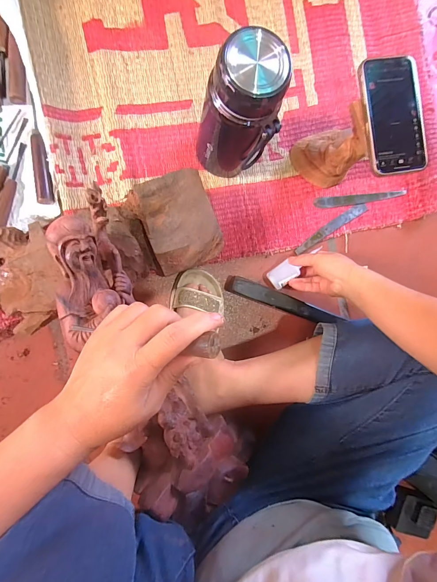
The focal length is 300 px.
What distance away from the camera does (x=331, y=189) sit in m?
0.570

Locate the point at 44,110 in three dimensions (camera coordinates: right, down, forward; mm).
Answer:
(-266, -277, 456)

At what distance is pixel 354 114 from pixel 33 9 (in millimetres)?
506

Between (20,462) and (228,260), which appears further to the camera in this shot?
(228,260)

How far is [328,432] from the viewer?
0.397 m

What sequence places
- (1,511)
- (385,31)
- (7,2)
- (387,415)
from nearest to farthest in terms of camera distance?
(1,511), (387,415), (7,2), (385,31)

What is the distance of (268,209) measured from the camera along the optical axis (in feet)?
1.808

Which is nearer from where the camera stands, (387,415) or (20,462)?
(20,462)

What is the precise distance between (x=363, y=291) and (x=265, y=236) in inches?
8.25

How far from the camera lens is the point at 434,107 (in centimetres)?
57.6

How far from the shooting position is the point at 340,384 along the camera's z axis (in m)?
0.389

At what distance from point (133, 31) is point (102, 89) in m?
0.116

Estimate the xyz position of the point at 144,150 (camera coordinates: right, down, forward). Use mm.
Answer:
(-126, -241, 512)

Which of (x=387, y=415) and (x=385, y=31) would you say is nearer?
(x=387, y=415)

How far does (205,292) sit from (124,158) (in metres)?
0.264

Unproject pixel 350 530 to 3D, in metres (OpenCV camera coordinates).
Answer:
(0.142, 0.257, 0.320)

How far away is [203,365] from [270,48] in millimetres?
392

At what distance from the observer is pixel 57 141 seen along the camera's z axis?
1.521 feet

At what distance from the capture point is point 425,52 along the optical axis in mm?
581

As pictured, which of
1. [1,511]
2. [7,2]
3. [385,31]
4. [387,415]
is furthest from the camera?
[385,31]

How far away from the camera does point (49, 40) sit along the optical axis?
0.470 m

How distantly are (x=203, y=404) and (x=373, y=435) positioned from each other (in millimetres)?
215

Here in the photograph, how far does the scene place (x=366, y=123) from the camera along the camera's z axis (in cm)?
38.9
